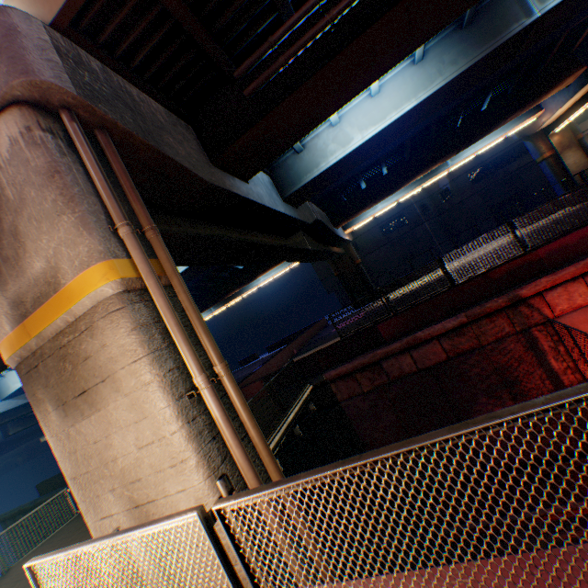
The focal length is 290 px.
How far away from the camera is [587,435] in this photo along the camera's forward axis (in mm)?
10094

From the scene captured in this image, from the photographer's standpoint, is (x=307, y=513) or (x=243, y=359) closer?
(x=307, y=513)

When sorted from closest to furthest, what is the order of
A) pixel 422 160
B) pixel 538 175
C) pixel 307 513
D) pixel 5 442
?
pixel 307 513, pixel 422 160, pixel 538 175, pixel 5 442

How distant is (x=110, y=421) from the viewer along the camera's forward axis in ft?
14.9

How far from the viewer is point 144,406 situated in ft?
14.1

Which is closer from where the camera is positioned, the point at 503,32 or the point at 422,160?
the point at 503,32

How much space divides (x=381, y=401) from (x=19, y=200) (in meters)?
12.6

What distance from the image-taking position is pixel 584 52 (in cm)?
1725

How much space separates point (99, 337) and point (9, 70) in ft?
13.5

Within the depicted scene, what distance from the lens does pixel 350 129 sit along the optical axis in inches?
470

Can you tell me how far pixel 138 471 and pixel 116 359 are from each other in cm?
175

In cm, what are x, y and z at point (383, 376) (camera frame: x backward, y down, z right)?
(-1208, 338, 368)

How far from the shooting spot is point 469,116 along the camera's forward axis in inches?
783

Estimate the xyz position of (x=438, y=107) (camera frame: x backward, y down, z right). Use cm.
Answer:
(-1230, -783, 606)

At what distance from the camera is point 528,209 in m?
38.8

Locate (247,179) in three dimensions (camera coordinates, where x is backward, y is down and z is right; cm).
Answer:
(-994, -387, -157)

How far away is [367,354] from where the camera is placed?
1202cm

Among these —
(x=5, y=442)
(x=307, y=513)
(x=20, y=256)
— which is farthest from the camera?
(x=5, y=442)

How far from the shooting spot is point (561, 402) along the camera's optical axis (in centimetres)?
118

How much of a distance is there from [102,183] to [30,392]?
3848mm

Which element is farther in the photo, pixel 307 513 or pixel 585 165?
pixel 585 165

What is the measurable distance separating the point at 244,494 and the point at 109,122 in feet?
20.4

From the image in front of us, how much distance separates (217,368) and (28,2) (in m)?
7.09
